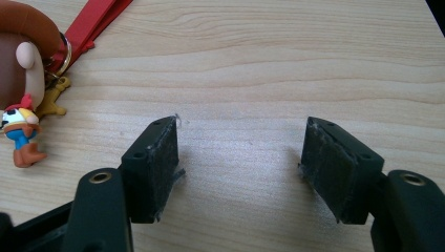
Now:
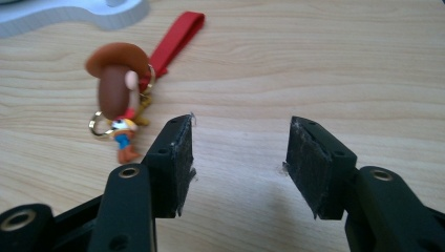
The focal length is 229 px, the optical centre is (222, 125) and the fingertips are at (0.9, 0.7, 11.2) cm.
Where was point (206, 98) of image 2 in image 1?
[141, 78]
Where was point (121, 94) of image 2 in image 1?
[10, 74]
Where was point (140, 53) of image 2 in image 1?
[41, 17]
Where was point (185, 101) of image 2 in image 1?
[115, 82]
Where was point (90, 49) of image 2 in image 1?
out of view
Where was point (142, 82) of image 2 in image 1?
[56, 59]
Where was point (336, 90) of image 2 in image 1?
[295, 67]
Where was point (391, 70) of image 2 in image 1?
[356, 44]
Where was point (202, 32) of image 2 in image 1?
out of view
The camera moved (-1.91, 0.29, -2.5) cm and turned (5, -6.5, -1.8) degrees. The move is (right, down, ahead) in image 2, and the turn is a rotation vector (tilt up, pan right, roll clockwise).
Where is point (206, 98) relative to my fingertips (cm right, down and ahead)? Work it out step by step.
Same point in image 1: (141, 78)
Lens distortion: small
Corrected for the turn = (141, 78) rotated by (-5, 6.5, 1.8) degrees = (171, 98)
Parallax in x = 171 - 206 = -35 px
Pixels from centre = 171 - 222 = -51 px
Depth = (focal length · move right - pixels from centre · move ahead) / parallax = (229 · (-1.91) - (-51) · (-2.5)) / (-35) = (-437.39 - 127.5) / (-35) = -564.89 / (-35) = 16.1 cm
Right of the camera = (x - centre x) · depth / focal length = (206 - 222) · 16.1 / 229 = -1.1 cm
Down from the camera = (y - centre y) · depth / focal length = (98 - 125) · 16.1 / 229 = -1.9 cm
From the fingertips = (right, down, depth) - fingertips = (-1.1, -1.9, 16.1) - (0.9, 0.7, 11.2) = (-2.0, -2.6, 4.9) cm
Between the fingers? no
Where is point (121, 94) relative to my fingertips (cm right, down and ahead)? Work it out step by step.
Same point in image 1: (10, 74)
Lens distortion: small
Corrected for the turn = (10, 74) rotated by (-5, 6.5, 1.8) degrees = (58, 93)
Parallax in x = 58 - 121 = -63 px
Pixels from centre = 58 - 222 = -164 px
Depth = (focal length · move right - pixels from centre · move ahead) / parallax = (229 · (-1.91) - (-164) · (-2.5)) / (-63) = (-437.39 - 410) / (-63) = -847.39 / (-63) = 13.5 cm
Right of the camera = (x - centre x) · depth / focal length = (121 - 222) · 13.5 / 229 = -6.0 cm
Down from the camera = (y - centre y) · depth / focal length = (94 - 125) · 13.5 / 229 = -1.8 cm
From the fingertips = (right, down, depth) - fingertips = (-6.0, -1.8, 13.5) - (0.9, 0.7, 11.2) = (-6.9, -2.5, 2.3) cm
Between the fingers? no
